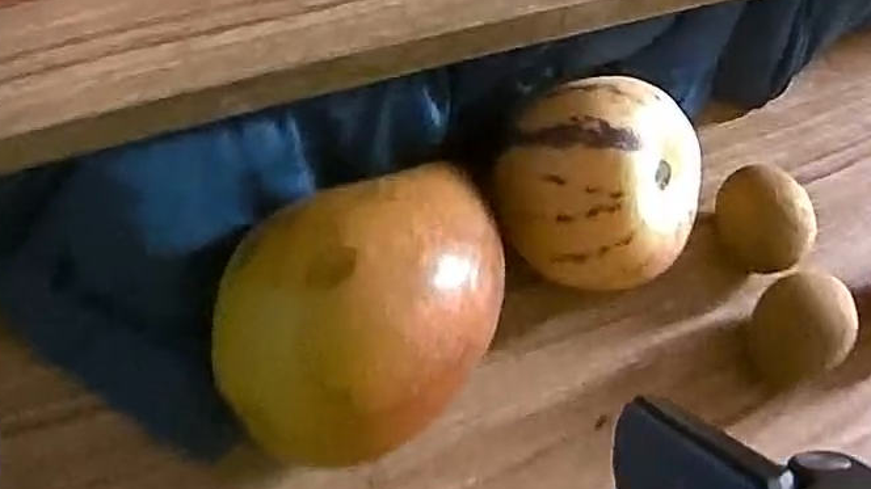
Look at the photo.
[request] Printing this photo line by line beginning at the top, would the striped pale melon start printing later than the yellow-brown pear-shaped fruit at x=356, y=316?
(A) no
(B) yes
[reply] (A)
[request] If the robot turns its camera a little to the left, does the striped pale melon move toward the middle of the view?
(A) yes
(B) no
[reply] (B)
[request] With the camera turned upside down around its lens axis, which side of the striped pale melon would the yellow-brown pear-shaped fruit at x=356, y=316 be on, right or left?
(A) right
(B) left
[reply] (A)
